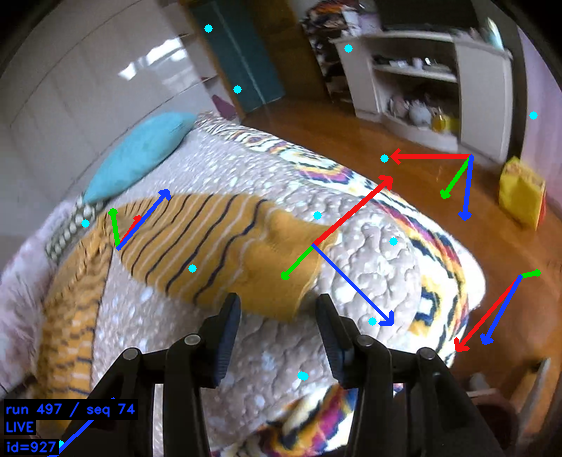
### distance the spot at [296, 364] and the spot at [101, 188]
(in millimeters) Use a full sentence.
The straight-line distance between the spot at [296, 364] and the spot at [101, 188] is 677 mm.

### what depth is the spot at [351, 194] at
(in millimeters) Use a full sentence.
The picture puts the spot at [351, 194] at a depth of 200 mm.

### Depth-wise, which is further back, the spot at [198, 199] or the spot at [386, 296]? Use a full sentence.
Checking the spot at [198, 199] against the spot at [386, 296], the farther from the camera turns out to be the spot at [198, 199].

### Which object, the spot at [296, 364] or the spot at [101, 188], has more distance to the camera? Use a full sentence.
Checking the spot at [296, 364] against the spot at [101, 188], the farther from the camera turns out to be the spot at [101, 188].

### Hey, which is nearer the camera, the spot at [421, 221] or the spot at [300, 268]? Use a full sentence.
Between the spot at [421, 221] and the spot at [300, 268], the one more in the foreground is the spot at [300, 268].

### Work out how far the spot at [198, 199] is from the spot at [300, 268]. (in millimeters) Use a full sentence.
The distance of the spot at [198, 199] from the spot at [300, 268] is about 183 mm.

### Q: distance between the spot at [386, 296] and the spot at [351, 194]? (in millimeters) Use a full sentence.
The direct distance between the spot at [386, 296] and the spot at [351, 194] works out to 112 mm.

